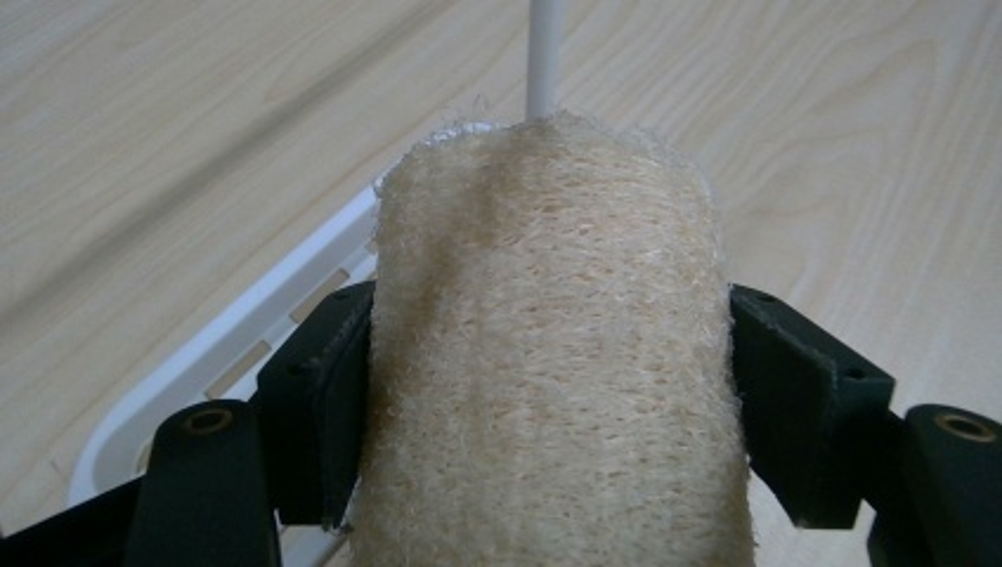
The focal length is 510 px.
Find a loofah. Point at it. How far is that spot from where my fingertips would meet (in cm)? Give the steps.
Where the fingertips would meet: at (544, 317), depth ≈ 11.4 cm
Loofah: at (554, 452), depth ≈ 5.4 cm
Ahead = object depth − fingertip depth = 5.4 − 11.4 = -6.0 cm
Right of the fingertips ≈ -0.4 cm
Down from the fingertips ≈ 1.0 cm
Straight-line distance = √(ahead² + right² + down²) = √((-6.0)² + (-0.4)² + 1.0²) = 6.1 cm
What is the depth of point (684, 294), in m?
0.062
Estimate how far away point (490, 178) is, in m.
0.063
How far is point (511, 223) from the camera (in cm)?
6.0
